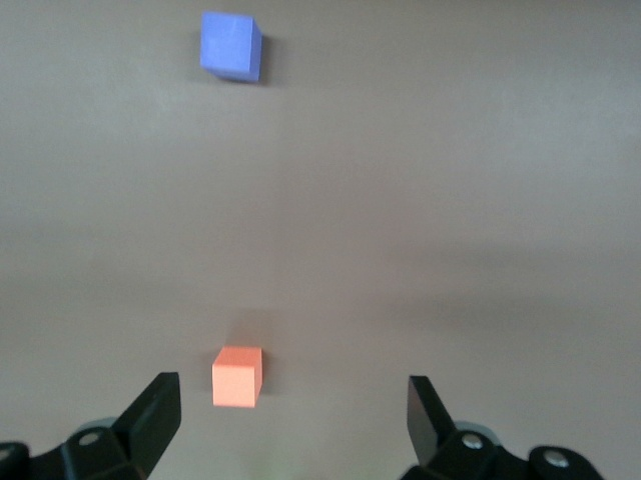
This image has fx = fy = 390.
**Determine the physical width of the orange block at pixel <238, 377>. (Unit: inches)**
2.9

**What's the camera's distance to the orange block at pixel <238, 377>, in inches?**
21.8

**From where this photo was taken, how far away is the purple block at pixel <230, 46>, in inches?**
17.9

